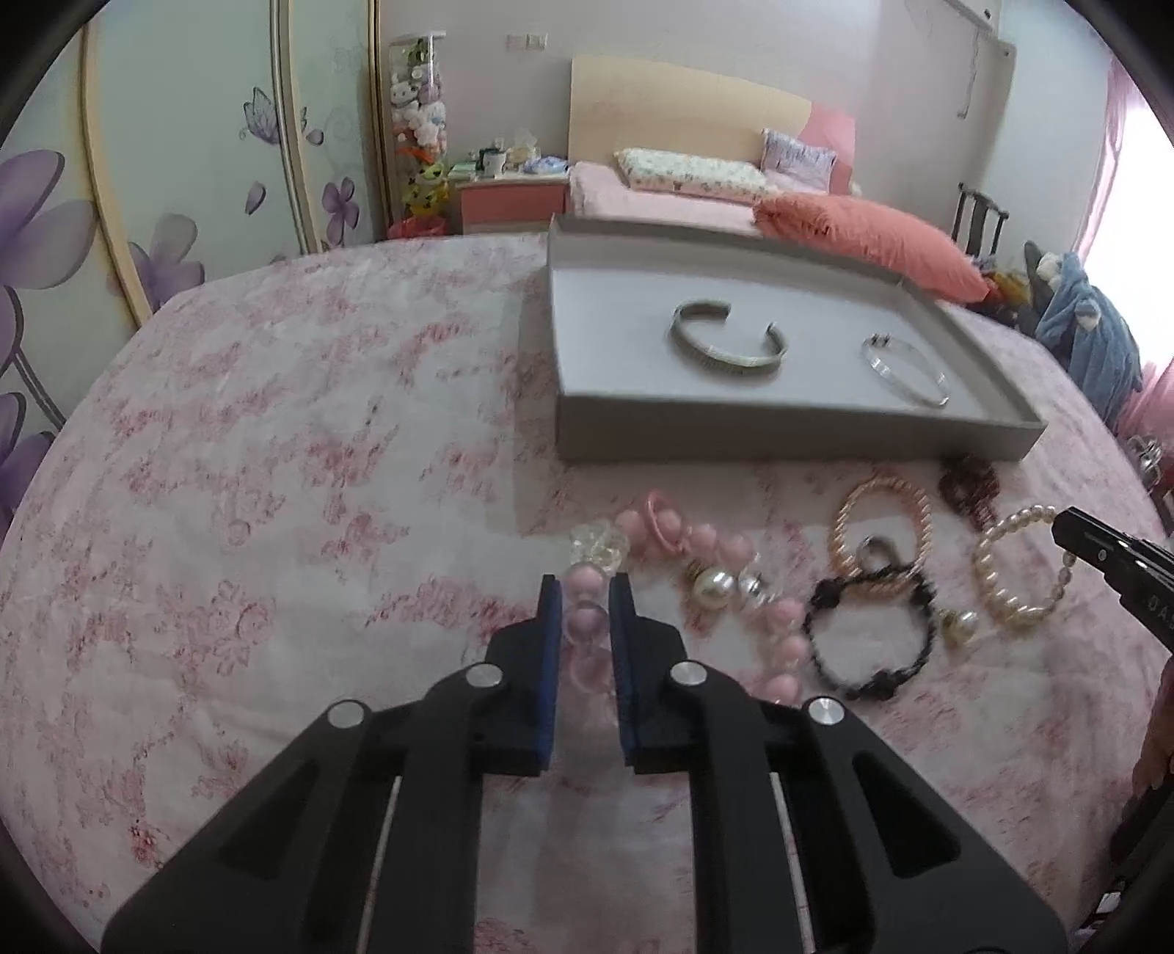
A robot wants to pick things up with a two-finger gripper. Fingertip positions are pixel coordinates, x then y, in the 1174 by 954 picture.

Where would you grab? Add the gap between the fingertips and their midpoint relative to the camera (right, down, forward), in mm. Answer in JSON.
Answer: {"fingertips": [[655, 319], [799, 367]], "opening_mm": 89, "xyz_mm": [82, -78, 242]}

